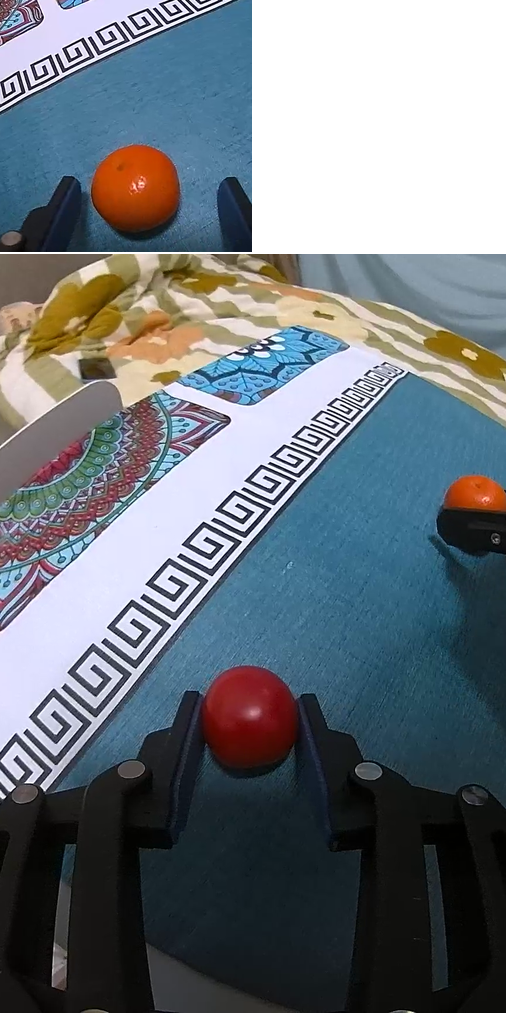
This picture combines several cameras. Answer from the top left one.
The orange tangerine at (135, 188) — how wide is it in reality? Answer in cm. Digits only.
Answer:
3.6
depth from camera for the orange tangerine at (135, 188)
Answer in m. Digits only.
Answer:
0.100
